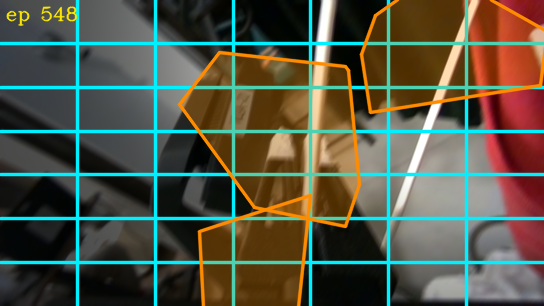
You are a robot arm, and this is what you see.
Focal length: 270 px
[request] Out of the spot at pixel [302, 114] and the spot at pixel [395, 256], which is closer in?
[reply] the spot at pixel [395, 256]
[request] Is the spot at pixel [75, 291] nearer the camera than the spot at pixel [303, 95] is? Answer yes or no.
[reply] yes
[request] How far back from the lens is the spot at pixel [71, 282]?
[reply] 1176 millimeters
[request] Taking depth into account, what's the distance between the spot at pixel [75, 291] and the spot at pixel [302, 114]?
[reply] 1478 millimeters
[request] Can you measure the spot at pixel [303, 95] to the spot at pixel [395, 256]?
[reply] 1081 millimeters
